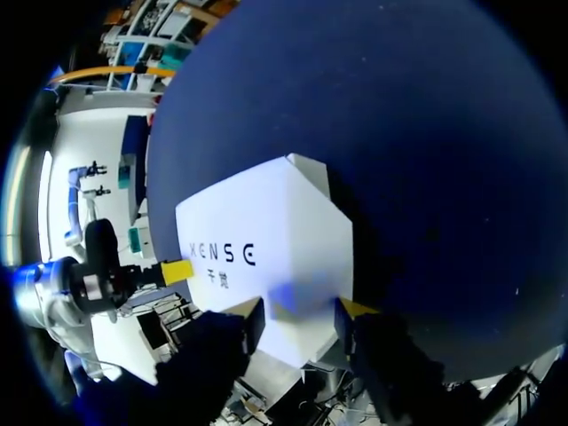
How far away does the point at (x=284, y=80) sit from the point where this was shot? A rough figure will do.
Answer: The estimated depth of the point at (x=284, y=80) from the camera is 5 inches.
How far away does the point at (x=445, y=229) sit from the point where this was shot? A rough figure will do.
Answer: The estimated depth of the point at (x=445, y=229) from the camera is 3 inches.
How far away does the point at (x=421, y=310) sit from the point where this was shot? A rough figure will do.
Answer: The estimated depth of the point at (x=421, y=310) from the camera is 4 inches.
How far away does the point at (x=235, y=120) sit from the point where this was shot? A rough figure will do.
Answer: The estimated depth of the point at (x=235, y=120) from the camera is 7 inches.
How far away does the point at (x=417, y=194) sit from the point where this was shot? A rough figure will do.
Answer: The estimated depth of the point at (x=417, y=194) from the camera is 4 inches.
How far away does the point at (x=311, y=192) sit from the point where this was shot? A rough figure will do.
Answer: The estimated depth of the point at (x=311, y=192) from the camera is 4 inches.
